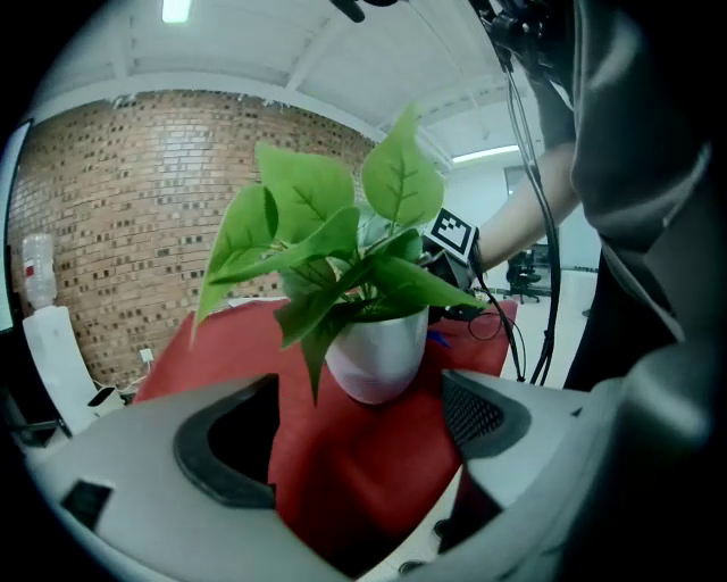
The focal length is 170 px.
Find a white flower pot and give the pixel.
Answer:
(382, 355)

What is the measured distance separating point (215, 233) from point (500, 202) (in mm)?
5007

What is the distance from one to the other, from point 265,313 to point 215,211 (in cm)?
132.8

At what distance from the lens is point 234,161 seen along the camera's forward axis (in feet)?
3.542

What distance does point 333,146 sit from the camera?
1732 millimetres

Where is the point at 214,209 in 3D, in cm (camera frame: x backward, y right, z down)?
(-104.8, -120.2, -61.9)

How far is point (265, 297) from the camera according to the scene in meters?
1.410

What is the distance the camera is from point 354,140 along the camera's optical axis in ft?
6.363

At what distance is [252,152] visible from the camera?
1166mm

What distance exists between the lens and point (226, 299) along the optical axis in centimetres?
118.4

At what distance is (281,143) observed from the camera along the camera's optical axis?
1323 millimetres

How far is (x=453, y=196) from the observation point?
383.8 centimetres

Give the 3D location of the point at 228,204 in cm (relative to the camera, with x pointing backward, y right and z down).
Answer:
(-112.0, -111.6, -68.4)
